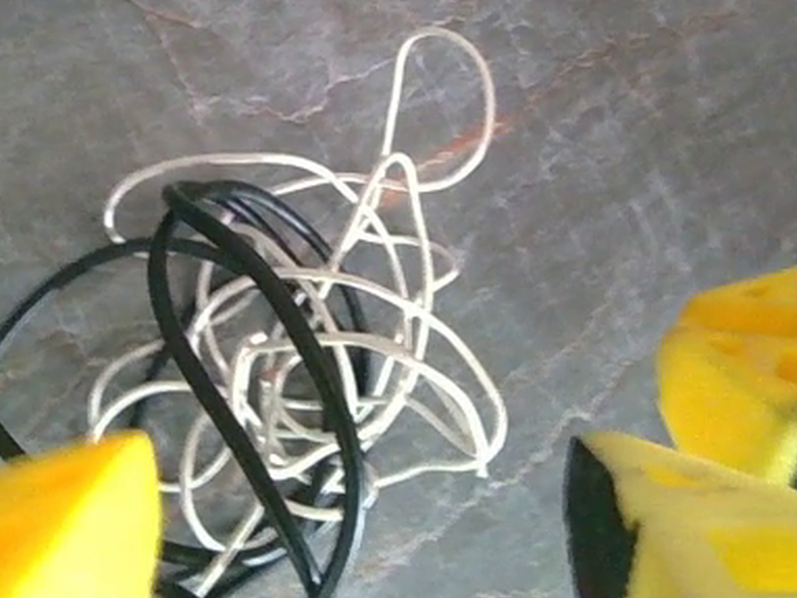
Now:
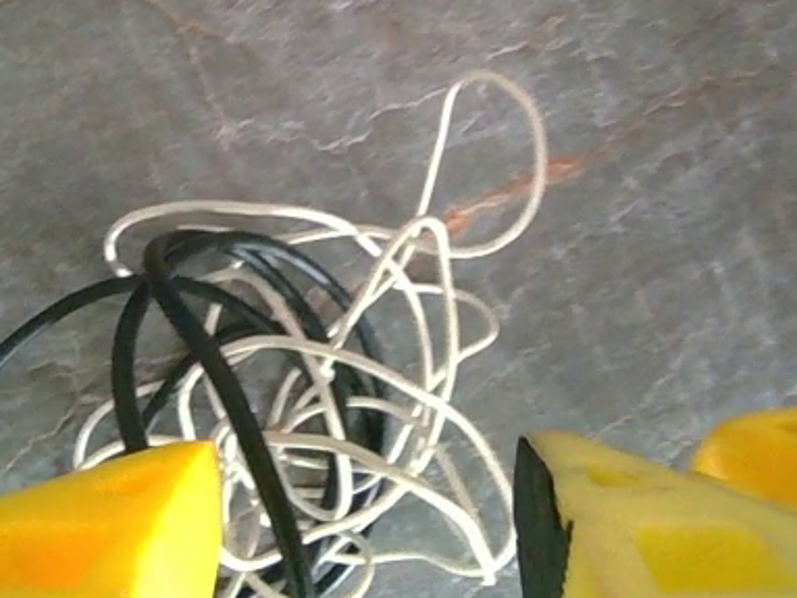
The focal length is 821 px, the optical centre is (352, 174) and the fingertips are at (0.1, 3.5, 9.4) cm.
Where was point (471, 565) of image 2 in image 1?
[465, 460]
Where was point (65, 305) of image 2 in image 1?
[71, 271]
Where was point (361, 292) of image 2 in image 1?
[339, 238]
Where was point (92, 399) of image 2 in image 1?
[99, 361]
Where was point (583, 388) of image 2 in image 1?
[534, 321]
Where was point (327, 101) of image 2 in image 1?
[286, 76]
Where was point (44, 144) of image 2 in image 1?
[34, 128]
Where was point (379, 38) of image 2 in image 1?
[327, 18]
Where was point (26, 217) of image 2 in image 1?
[22, 196]
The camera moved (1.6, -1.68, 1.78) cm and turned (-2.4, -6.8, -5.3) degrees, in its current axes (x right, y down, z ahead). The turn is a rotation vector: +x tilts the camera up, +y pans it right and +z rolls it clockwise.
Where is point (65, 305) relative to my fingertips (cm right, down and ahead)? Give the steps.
Match in image 1: (71, 271)
Lens distortion: small
With the camera's turn undone = (71, 271) rotated by (2.4, 6.8, 5.3) degrees = (171, 213)
Shift in x = 171 − 65 = 106 px
Pixels from centre = 171 − 352 = -181 px
Depth = (focal length × move right − pixels from centre × move ahead) / shift = (821 × 1.6 − (-181) × 1.78) / 106 = (1313.6 − (-322.18)) / 106 = 1635.78 / 106 = 15.4 cm
Right of the camera = (x − centre x) × depth / focal length = (65 − 352) × 15.4 / 821 = -5.4 cm
Down from the camera = (y − centre y) × depth / focal length = (305 − 174) × 15.4 / 821 = 2.5 cm
Offset = (right, down, depth) − fingertips = (-5.4, 2.5, 15.4) − (0.1, 3.5, 9.4) = (-5.5, -1.0, 6.0) cm
If I closed now, would that point be between the fingertips? no
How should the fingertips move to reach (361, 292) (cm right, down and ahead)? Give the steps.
Match in image 1: (339, 238)
Lens distortion: small
With the camera's turn undone = (339, 238) rotated by (2.4, 6.8, 5.3) degrees = (432, 207)
Shift in y = 207 − 292 = -85 px
Pixels from centre = 207 − 174 = 33 px
Depth = (focal length × move down − pixels from centre × move ahead) / shift = (821 × (-1.68) − 33 × 1.78) / (-85) = (-1379.28 − 58.74) / (-85) = -1438.02 / (-85) = 16.9 cm
Right of the camera = (x − centre x) × depth / focal length = (361 − 352) × 16.9 / 821 = 0.2 cm
Down from the camera = (y − centre y) × depth / focal length = (292 − 174) × 16.9 / 821 = 2.4 cm
Offset = (right, down, depth) − fingertips = (0.2, 2.4, 16.9) − (0.1, 3.5, 9.4) = (0.1, -1.1, 7.5) cm
If I closed now, would that point be between the fingertips? no
